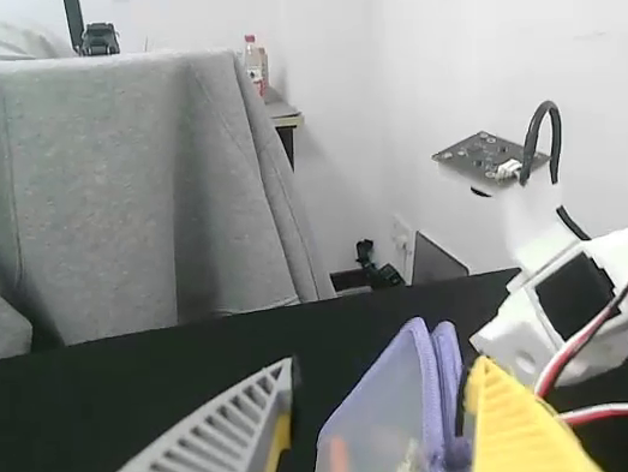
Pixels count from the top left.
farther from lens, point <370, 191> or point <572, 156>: point <370, 191>
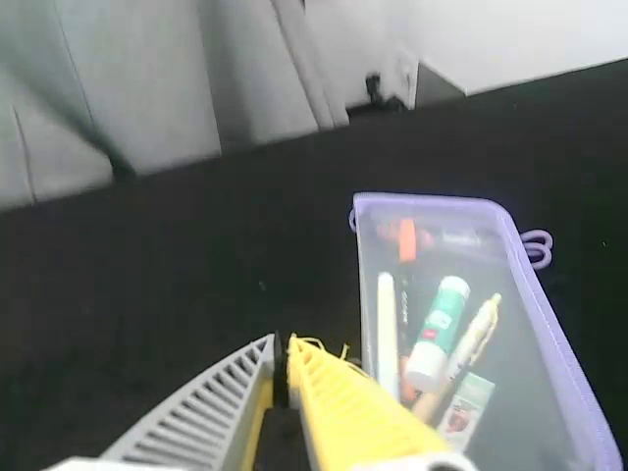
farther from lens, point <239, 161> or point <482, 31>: point <482, 31>
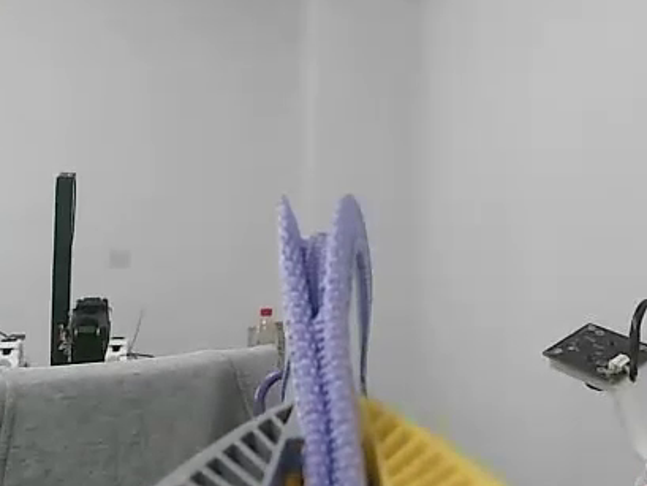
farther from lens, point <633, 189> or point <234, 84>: point <234, 84>
